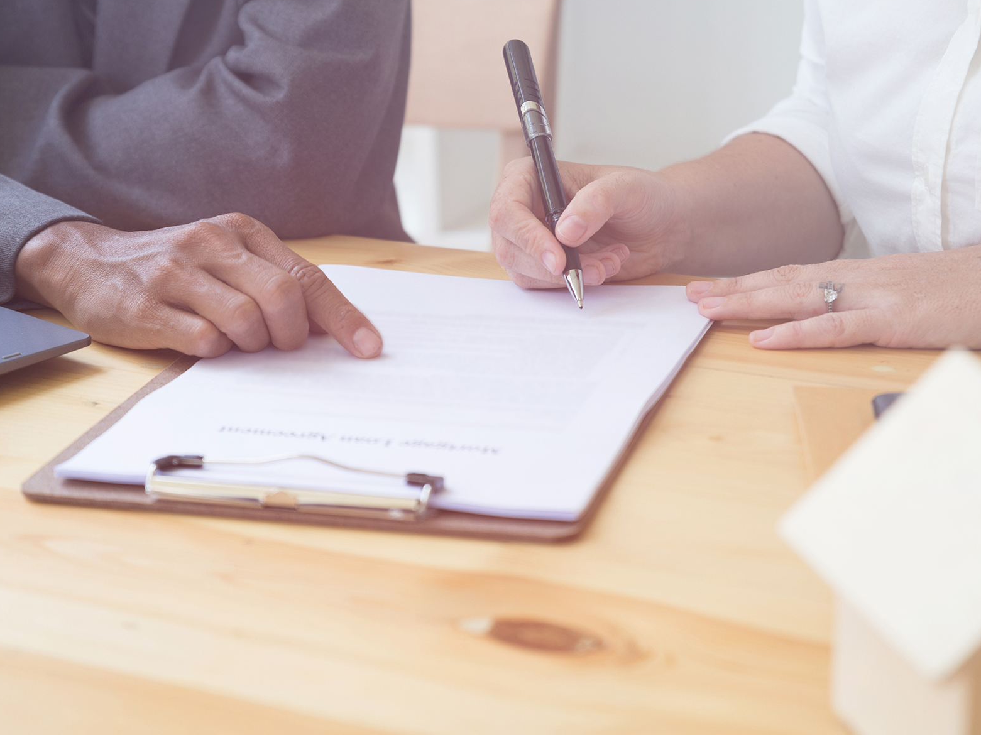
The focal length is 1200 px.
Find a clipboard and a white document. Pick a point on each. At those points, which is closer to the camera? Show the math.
Clipboard: at (256, 512), depth ≈ 45.6 cm
White document: at (427, 396), depth ≈ 52.9 cm
Compare the depths: 45.6 < 52.9
Closer to the camera: clipboard
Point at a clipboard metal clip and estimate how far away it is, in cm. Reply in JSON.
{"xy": [291, 494], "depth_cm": 45.2}
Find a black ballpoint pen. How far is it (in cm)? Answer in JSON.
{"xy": [542, 152], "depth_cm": 69.7}
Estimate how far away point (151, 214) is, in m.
0.783
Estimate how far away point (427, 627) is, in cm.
40.2
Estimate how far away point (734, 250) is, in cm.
80.3
